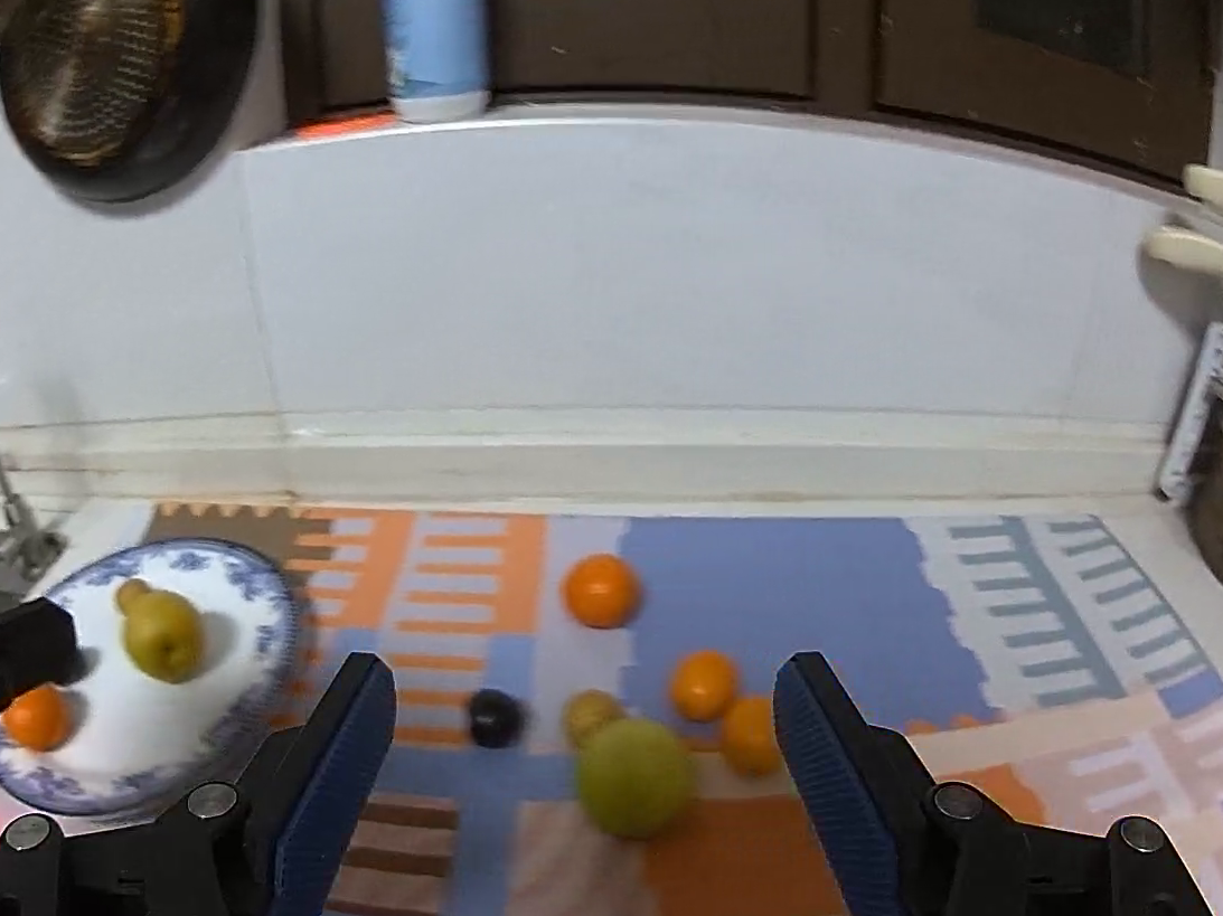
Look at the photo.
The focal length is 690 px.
gripper opening for the larger orange (cm) = 4
depth reading for the larger orange (cm) = 35
the dark plum distance to camera (cm) = 29
closer to camera (the blue-and-white plate vs the yellow pear) = yellow pear
distance from the blue-and-white plate at (273, 602) to the larger orange at (601, 591) (cm) = 19
closer to viewer the small yellowish fruit vs the green apple = green apple
